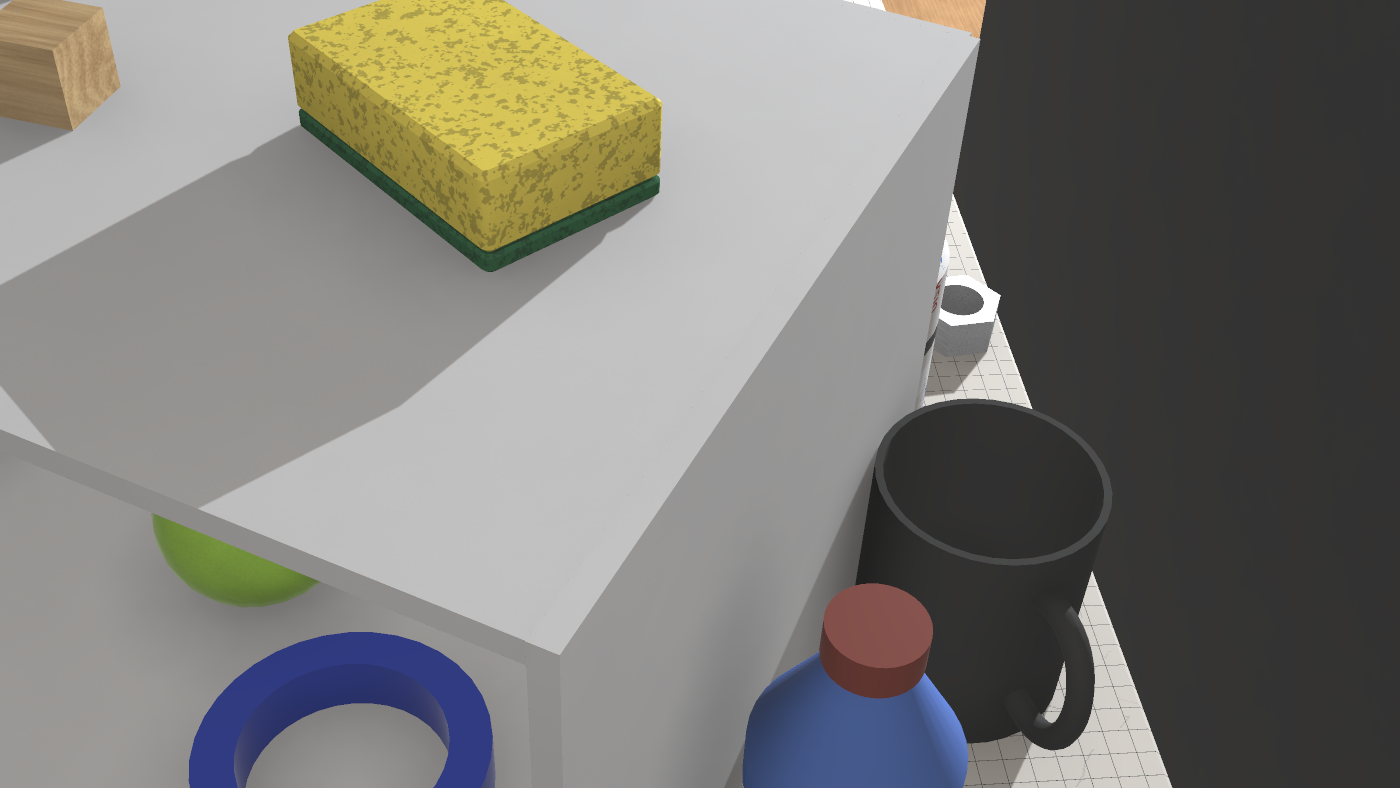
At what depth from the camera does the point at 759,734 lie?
46.4cm

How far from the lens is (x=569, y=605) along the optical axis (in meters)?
0.343

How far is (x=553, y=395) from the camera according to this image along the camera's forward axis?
1.292 feet

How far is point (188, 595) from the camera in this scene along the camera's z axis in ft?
2.139

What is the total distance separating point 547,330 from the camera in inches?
16.25

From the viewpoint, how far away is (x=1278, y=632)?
114.6 cm

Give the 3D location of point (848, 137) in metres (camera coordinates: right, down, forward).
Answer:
(0.046, -0.079, 0.488)

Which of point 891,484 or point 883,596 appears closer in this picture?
point 883,596

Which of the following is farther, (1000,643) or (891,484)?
(891,484)

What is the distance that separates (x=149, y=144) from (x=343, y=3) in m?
0.099

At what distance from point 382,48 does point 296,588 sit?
255mm

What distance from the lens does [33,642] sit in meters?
0.630

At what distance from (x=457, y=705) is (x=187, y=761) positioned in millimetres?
104

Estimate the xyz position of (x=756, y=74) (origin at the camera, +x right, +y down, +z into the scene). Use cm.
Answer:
(1.8, -10.3, 51.4)

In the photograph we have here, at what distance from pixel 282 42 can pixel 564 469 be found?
0.721ft

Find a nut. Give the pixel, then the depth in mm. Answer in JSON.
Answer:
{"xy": [965, 317], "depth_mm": 791}

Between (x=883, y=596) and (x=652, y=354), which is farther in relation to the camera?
(x=883, y=596)

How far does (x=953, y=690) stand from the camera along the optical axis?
0.603m
